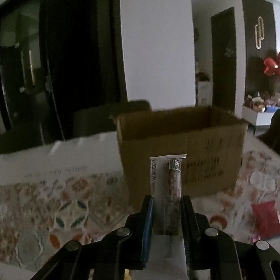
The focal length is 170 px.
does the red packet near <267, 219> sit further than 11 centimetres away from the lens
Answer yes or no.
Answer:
yes
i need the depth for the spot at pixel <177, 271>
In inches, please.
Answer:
About 2.9 inches.
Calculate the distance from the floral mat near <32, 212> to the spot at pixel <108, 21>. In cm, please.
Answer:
They're about 147.9 centimetres apart.
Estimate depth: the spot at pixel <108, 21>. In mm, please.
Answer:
Estimated at 1193 millimetres.
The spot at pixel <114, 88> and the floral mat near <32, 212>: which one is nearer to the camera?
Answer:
The floral mat near <32, 212> is nearer.
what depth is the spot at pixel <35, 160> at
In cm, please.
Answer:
I'd say 58.5 centimetres.
